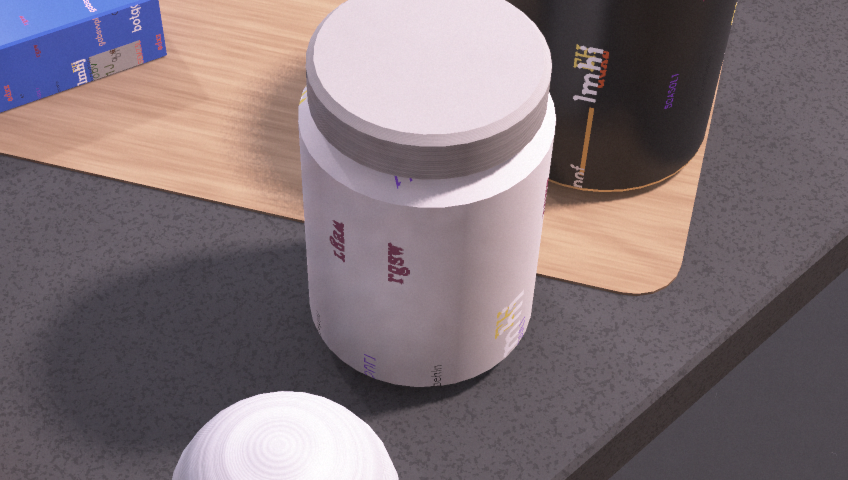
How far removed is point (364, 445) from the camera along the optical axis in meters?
0.329

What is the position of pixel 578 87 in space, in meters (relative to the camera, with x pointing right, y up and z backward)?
(0.046, 0.045, -0.413)

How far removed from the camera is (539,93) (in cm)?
33.4

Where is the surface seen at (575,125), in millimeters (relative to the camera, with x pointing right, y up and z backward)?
(46, 35, -425)

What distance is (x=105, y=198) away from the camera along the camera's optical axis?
0.444 meters

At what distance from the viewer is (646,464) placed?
1.381 m

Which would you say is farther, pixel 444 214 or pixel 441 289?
pixel 441 289

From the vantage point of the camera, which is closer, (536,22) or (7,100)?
(536,22)

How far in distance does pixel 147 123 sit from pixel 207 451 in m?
0.171

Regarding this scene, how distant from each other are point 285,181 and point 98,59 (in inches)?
3.18

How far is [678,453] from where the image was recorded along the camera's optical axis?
1.390m

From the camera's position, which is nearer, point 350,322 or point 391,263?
point 391,263

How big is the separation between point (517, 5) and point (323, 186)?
0.321 ft

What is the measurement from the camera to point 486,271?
0.359 metres

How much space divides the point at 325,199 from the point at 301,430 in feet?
0.199

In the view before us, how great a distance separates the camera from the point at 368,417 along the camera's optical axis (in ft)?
1.287

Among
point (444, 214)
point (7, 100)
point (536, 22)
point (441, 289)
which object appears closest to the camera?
point (444, 214)

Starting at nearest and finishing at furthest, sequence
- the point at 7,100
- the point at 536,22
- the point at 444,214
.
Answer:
1. the point at 444,214
2. the point at 536,22
3. the point at 7,100

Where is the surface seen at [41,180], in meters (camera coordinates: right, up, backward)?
(-0.123, 0.019, -0.449)

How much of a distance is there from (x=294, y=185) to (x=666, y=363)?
131mm

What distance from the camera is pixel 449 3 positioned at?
35.4 cm

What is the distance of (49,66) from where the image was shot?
46.4 centimetres
